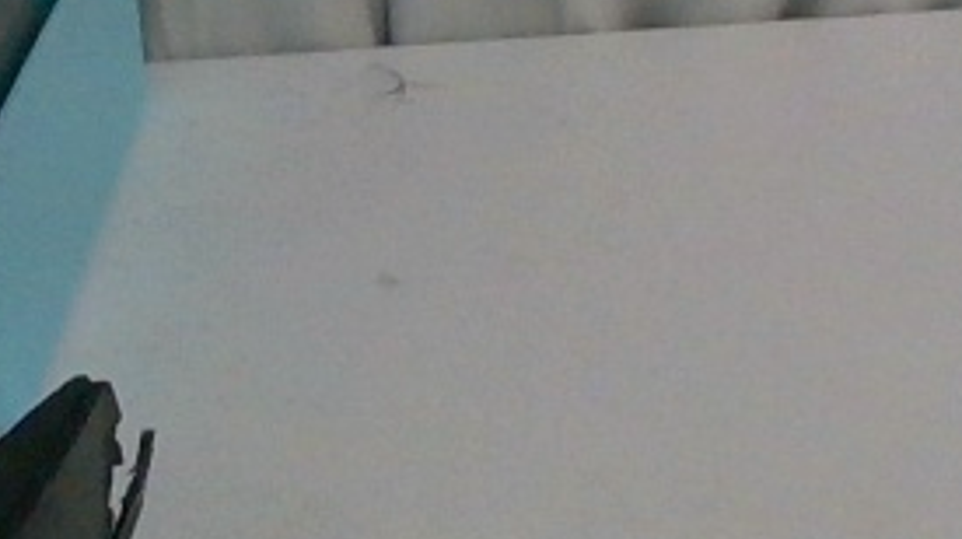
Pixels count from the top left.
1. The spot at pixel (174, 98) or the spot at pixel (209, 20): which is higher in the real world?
It's the spot at pixel (209, 20).
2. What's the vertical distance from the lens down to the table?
The camera is at 34.0 cm.
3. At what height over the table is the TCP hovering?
The drop is 26.8 cm.
